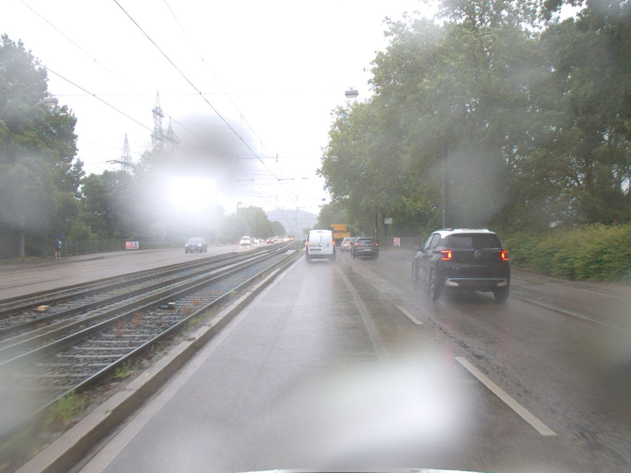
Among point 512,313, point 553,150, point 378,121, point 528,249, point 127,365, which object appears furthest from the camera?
point 378,121

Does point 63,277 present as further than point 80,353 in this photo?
Yes

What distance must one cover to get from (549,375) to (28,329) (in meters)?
9.80

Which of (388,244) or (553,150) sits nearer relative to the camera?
(553,150)

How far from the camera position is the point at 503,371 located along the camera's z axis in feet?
23.8

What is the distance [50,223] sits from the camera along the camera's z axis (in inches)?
2113

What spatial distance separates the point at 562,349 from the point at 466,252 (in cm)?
518

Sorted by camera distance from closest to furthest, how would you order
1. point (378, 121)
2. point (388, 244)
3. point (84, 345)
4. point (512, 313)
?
1. point (84, 345)
2. point (512, 313)
3. point (378, 121)
4. point (388, 244)

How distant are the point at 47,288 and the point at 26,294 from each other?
2.14 m

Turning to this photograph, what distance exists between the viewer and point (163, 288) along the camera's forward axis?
22.7m

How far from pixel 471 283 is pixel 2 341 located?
918 centimetres

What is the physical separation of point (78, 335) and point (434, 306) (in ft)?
23.7

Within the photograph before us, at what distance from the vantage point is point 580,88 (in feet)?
49.9

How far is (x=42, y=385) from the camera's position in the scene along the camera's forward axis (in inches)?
321

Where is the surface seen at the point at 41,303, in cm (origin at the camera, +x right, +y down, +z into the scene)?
(-775, 182, 1832)

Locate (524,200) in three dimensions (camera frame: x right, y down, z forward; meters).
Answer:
(10.49, -1.71, 31.58)

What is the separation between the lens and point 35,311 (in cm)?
1589

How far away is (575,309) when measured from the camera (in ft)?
41.9

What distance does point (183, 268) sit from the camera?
36127 mm

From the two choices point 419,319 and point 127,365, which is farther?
point 419,319

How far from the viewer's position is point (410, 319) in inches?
458

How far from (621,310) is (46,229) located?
48728mm

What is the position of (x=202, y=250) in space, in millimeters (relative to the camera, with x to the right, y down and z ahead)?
(-11583, 1343, 65950)
